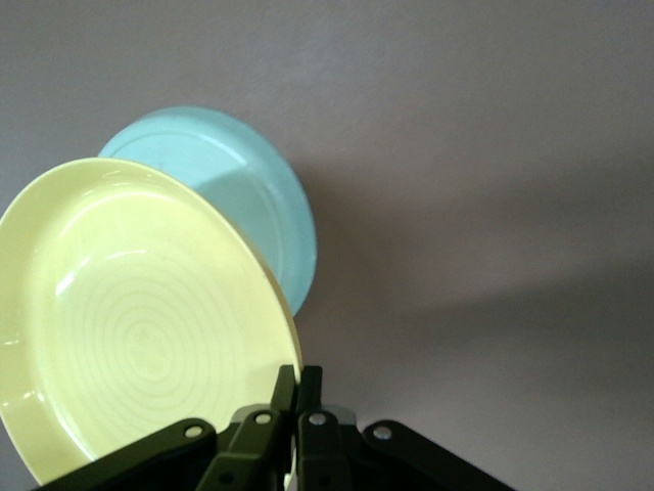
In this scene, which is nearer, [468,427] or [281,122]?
[281,122]

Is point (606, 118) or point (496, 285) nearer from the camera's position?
point (606, 118)

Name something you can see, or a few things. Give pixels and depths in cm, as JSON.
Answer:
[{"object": "green plate", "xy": [229, 195], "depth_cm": 25.2}, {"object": "yellow plate", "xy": [132, 316], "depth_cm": 19.9}]

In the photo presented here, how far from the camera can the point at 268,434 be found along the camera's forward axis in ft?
0.364

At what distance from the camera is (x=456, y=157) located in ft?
0.743

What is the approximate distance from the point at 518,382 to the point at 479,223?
108mm

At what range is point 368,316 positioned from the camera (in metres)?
0.268

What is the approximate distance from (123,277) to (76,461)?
0.111m

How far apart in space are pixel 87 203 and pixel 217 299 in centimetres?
8.1

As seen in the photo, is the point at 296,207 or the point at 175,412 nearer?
the point at 175,412

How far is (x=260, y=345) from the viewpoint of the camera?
175mm

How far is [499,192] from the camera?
8.88 inches

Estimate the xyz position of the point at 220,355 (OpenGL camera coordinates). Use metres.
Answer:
(-0.051, -0.051, -0.185)

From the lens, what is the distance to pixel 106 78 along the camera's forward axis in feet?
0.892

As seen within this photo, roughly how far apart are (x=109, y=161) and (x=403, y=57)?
160 mm

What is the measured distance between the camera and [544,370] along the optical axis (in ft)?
0.808

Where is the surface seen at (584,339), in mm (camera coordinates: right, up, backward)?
(152, -55, -235)

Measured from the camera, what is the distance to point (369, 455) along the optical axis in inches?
4.20
